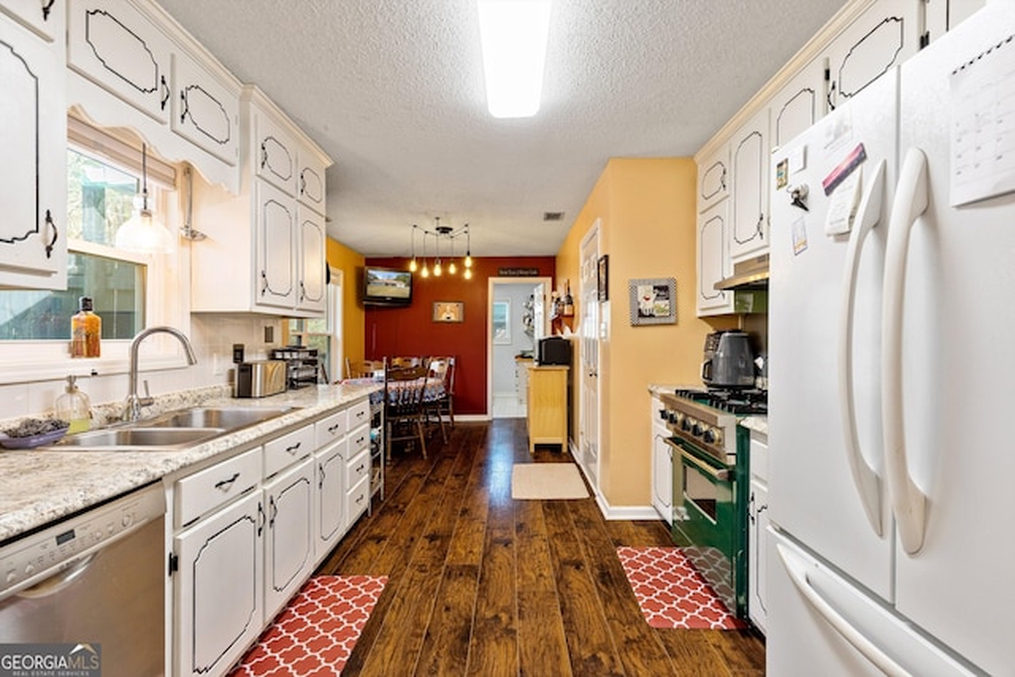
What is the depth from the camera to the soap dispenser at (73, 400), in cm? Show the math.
Edge pixels: (65, 386), (91, 427)
Physical span across the view ≈ 17.4 cm
Span in the image = √((91 - 65)² + (427 - 386)²) = 49 px
Focal length ≈ 430 px
Distance from the camera = focal length × physical span / span in the image = 430 × 17.4 / 49 = 152.7 cm
